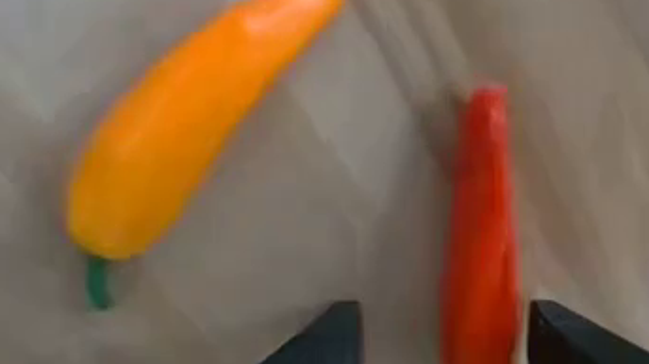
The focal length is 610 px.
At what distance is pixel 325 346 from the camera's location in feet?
0.269

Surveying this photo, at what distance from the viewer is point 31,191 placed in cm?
10.4

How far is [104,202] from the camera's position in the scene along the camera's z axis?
0.094 meters

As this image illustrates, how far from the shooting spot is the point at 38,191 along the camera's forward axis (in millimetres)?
104

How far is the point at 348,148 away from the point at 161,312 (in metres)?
0.044

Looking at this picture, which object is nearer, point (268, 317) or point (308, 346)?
point (308, 346)

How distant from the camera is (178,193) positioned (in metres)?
0.095

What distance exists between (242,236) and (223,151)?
0.015 metres

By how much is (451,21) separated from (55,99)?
6.3 cm

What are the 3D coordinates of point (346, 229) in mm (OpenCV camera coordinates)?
(4, 8, 106)

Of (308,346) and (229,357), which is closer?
(308,346)

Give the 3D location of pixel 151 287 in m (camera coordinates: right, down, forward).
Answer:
(-0.029, 0.018, 0.109)

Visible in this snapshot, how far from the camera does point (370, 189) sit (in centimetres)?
10.4

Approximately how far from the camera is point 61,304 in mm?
110

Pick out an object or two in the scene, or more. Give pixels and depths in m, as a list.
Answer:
- small orange pepper (195, 114): 0.091 m
- small red pepper (480, 249): 0.096 m

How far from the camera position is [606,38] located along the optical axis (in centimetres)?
9.7

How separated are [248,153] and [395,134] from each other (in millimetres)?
24
